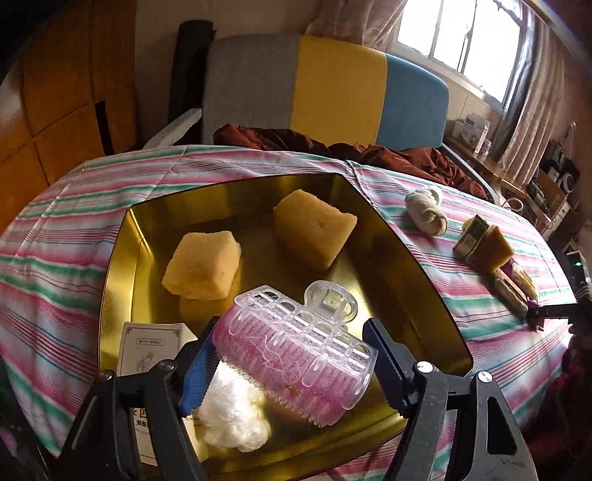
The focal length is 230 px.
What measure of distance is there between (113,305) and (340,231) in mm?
222

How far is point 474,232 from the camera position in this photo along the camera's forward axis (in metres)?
0.274

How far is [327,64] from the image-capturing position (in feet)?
2.130

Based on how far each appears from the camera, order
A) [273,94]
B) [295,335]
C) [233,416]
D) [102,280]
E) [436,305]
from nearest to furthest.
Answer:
1. [295,335]
2. [233,416]
3. [436,305]
4. [102,280]
5. [273,94]

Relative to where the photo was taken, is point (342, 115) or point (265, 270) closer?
point (265, 270)

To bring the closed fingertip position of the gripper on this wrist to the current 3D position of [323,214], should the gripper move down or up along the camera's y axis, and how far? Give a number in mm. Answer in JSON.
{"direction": "up", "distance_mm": 79}

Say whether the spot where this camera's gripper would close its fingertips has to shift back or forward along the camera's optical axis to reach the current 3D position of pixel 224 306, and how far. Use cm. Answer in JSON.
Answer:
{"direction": "forward", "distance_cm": 7.1}

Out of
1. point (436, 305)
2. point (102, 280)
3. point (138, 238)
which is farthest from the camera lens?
point (138, 238)

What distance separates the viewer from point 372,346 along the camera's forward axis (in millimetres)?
95

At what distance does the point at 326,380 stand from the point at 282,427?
0.346ft

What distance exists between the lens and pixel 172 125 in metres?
0.586

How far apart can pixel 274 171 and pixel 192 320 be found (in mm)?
279

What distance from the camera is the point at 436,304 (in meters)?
0.172

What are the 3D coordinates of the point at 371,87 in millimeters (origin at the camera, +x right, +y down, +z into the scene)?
(319, -710, 705)

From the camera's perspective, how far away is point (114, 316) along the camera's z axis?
0.472ft

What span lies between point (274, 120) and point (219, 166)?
591 mm

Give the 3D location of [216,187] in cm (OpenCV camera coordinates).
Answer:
(-9.1, -8.3, 24.4)

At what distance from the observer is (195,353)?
0.078 meters

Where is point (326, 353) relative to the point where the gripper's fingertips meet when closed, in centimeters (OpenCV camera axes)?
(1.3, 0.3, -4.6)

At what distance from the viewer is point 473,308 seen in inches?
8.89

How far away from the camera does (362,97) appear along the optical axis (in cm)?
73.2

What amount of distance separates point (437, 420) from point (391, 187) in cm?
41.5

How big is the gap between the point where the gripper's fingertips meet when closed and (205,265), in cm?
9.9

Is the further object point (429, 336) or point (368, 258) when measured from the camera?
point (368, 258)

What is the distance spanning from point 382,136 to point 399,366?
3.347 ft

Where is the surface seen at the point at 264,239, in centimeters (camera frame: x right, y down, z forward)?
(-3.5, -2.2, 26.1)
